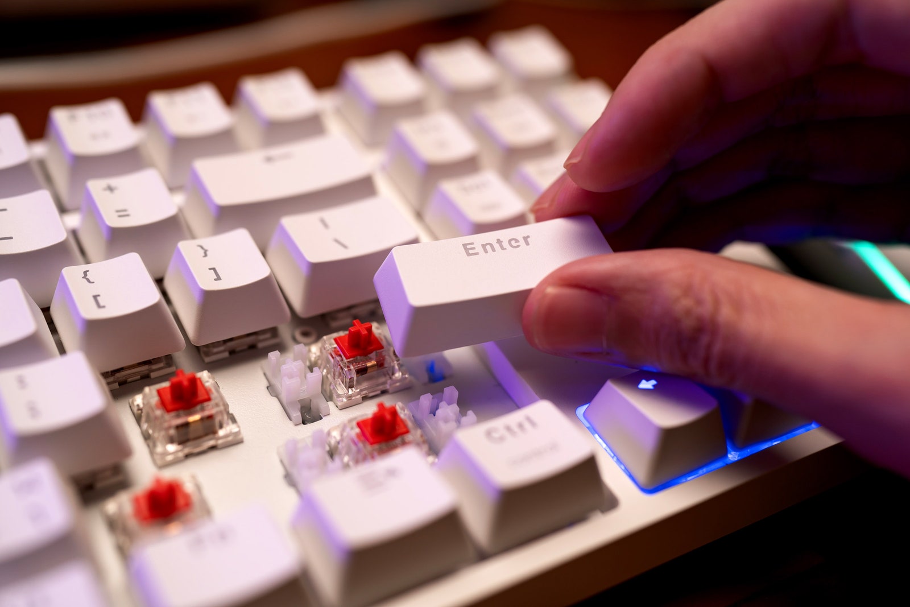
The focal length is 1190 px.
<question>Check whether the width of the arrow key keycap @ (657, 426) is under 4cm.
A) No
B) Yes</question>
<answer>B)</answer>
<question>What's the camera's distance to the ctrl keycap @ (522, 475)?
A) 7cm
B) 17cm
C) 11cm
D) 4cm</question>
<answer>B)</answer>
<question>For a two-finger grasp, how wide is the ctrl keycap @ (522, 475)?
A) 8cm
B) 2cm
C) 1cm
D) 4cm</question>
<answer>B)</answer>
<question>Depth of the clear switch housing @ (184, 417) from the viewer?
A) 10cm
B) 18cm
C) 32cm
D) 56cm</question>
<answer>B)</answer>
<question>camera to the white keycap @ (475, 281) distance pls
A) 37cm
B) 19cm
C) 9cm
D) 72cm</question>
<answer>B)</answer>
